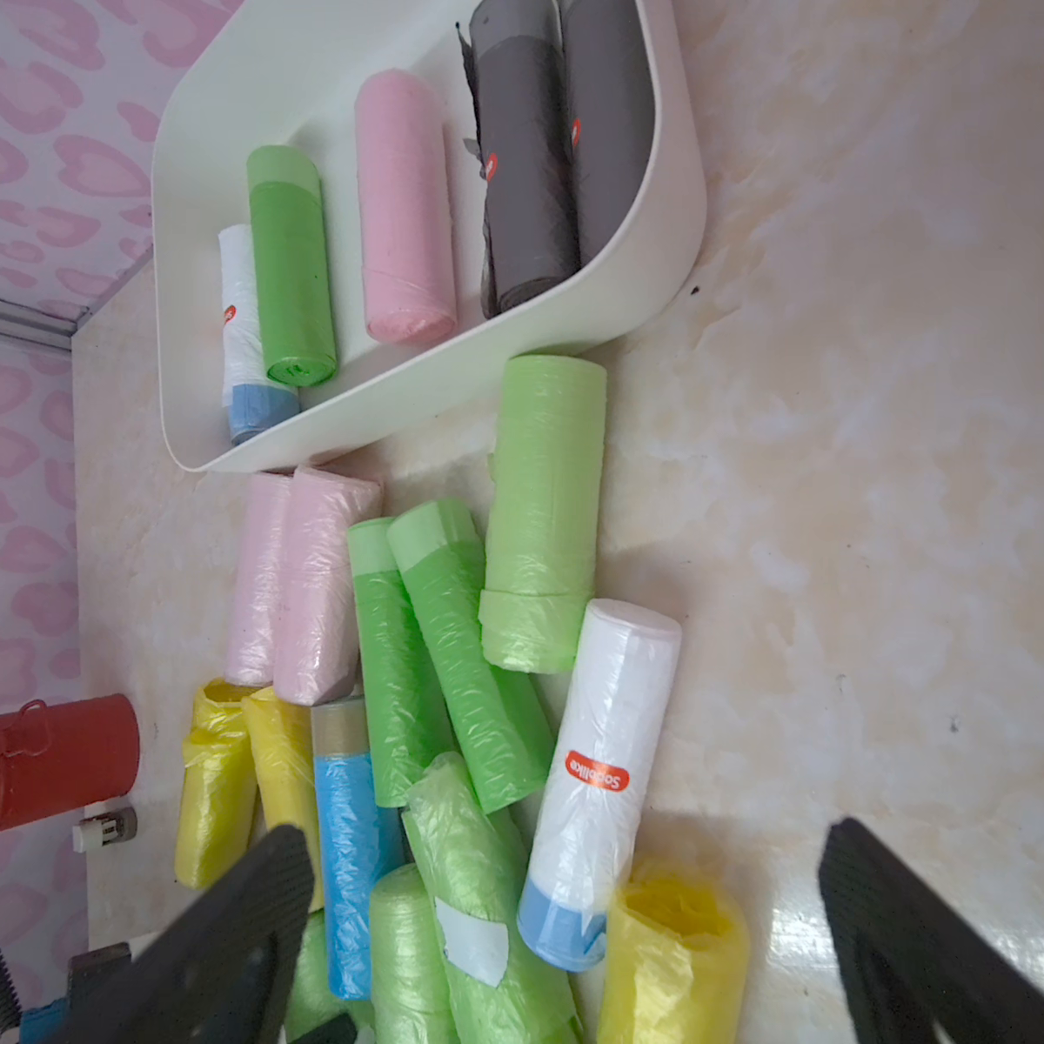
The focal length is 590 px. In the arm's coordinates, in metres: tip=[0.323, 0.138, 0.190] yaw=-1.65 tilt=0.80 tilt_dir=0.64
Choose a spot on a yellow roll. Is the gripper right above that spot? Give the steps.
Yellow roll: pixel (675, 976)
Going straight down, the gripper lands at: (797, 699)
Offset right in the image ≈ -0.039 m
Offset up in the image ≈ -0.094 m
Image right, in the arm's axes = (cos(yaw), sin(yaw)) = (cos(-1.65), sin(-1.65)) = (-0.079, -0.997)
Image up, in the arm's axes = (-sin(yaw), cos(yaw)) = (0.997, -0.079)
Move = offset right * image right + offset up * image up = -0.039 * (-0.079, -0.997) + (-0.094) * (0.997, -0.079) = (-0.091, 0.046) m
New position = tip + move = (0.323, 0.138) + (-0.091, 0.046) = (0.232, 0.184) m
Distance to move = sqrt((-0.091)^2 + 0.046^2) = 0.102 m
Lined up (within 0.02 m)? 0.102 >= 0.02, so no
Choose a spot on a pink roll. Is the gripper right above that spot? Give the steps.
Pink roll: pixel (408, 277)
Going straight down, the gripper lands at: (797, 699)
Offset right in the image ≈ -0.179 m
Offset up in the image ≈ 0.196 m
Image right, in the arm's axes = (cos(yaw), sin(yaw)) = (cos(-1.65), sin(-1.65)) = (-0.079, -0.997)
Image up, in the arm's axes = (-sin(yaw), cos(yaw)) = (0.997, -0.079)
Move = offset right * image right + offset up * image up = -0.179 * (-0.079, -0.997) + 0.196 * (0.997, -0.079) = (0.210, 0.163) m
New position = tip + move = (0.323, 0.138) + (0.210, 0.163) = (0.533, 0.301) m
Distance to move = sqrt(0.210^2 + 0.163^2) = 0.266 m
Lined up (within 0.02 m)? 0.266 >= 0.02, so no
